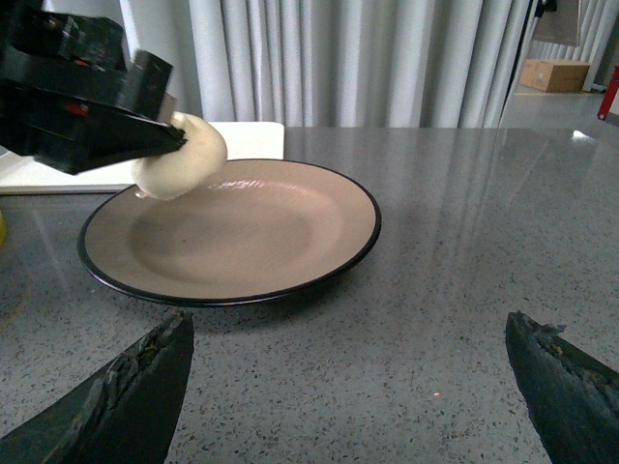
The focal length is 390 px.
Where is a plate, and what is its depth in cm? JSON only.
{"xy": [269, 227], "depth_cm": 34.1}
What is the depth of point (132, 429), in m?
0.073
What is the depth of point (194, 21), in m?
0.624
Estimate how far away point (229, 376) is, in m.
0.223
